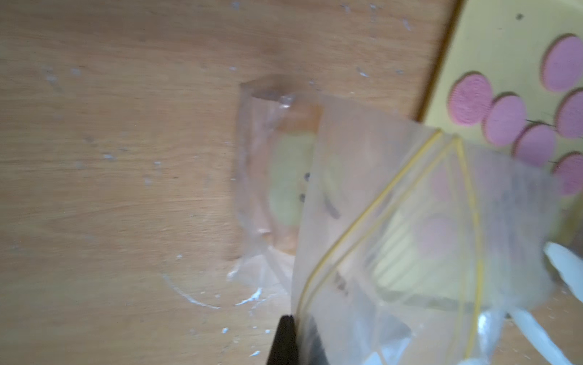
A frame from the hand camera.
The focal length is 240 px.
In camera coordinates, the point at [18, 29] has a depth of 0.170 metres.
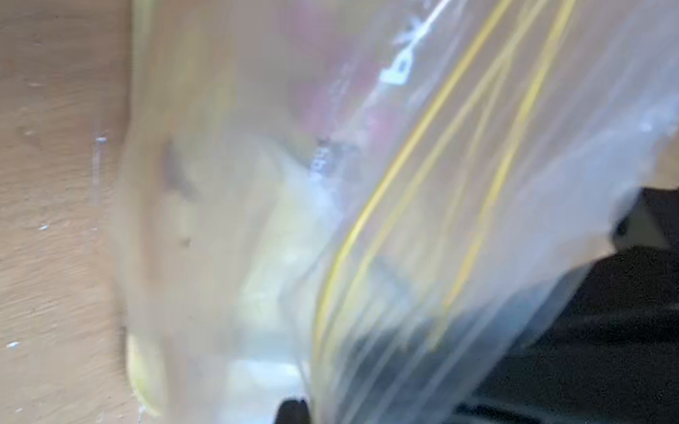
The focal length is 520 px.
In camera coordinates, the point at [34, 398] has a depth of 0.300 metres.
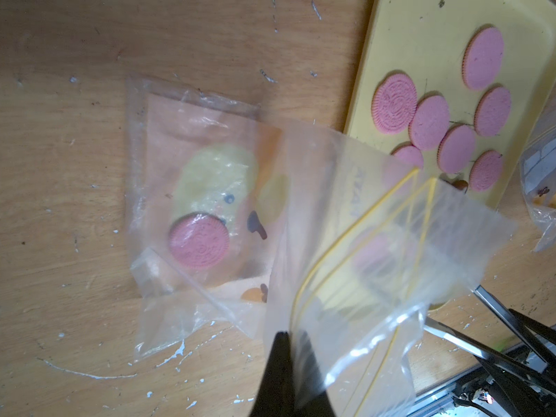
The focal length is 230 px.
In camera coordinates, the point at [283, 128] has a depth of 0.173 metres.
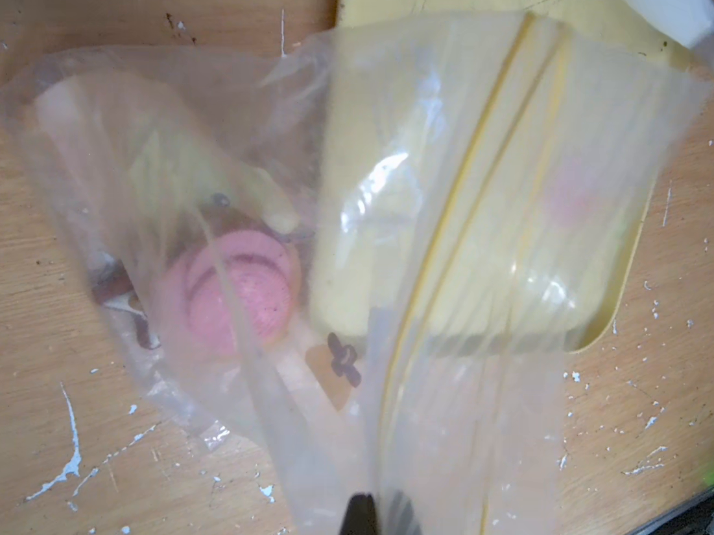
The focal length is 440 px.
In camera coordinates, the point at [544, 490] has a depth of 0.350 metres.
